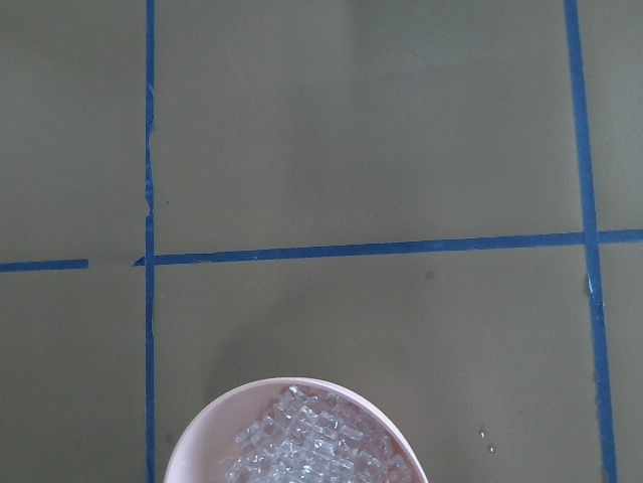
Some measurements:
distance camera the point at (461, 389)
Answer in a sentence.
The camera sees the point at (461, 389) at a depth of 39 cm.
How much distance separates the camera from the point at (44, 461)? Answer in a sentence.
In camera coordinates, the point at (44, 461) has a depth of 48 cm.
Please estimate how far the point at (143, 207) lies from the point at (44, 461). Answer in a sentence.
Going straight from the point at (143, 207) to the point at (44, 461) covers 28 cm.
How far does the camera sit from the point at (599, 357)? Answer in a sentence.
The estimated depth of the point at (599, 357) from the camera is 37 cm.
